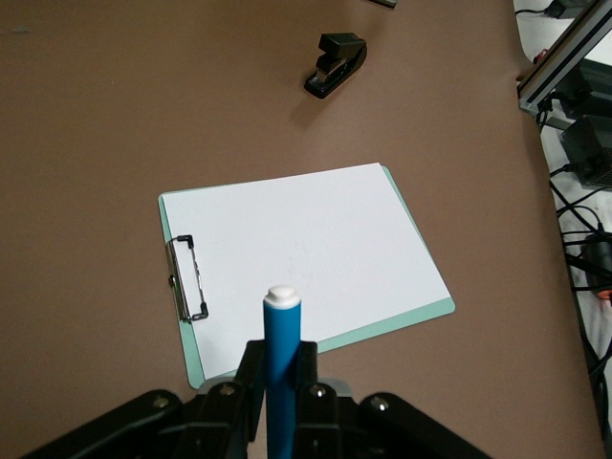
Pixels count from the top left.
d(the surface at (132, 220), the surface at (532, 441)):
48.8 centimetres.
viewer distance to the surface at (132, 220):
40.6 centimetres.
the surface at (263, 42) depth (from camera):
61.1 centimetres.
the surface at (248, 100) camera range:
53.6 centimetres.
the surface at (532, 441) depth (from camera):
38.4 centimetres.
the surface at (443, 408) vs the surface at (215, 32) nearer:
The surface at (443, 408).
the surface at (215, 32) to the surface at (248, 100) dist:
16.1 centimetres.
